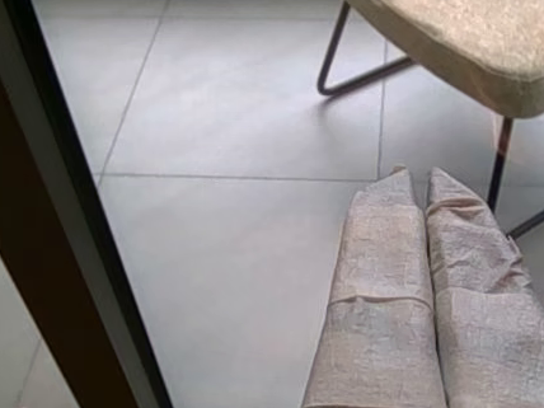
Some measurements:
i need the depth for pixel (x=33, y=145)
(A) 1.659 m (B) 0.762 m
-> (B) 0.762 m
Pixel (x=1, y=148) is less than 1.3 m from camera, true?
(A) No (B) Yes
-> (B) Yes
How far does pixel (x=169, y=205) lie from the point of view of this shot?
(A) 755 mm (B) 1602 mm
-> (B) 1602 mm
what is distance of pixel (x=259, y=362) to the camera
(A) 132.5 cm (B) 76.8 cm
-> (A) 132.5 cm
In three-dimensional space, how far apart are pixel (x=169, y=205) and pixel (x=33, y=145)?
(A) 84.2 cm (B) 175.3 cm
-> (A) 84.2 cm
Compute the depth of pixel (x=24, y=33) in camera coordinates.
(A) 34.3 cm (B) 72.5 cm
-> (B) 72.5 cm
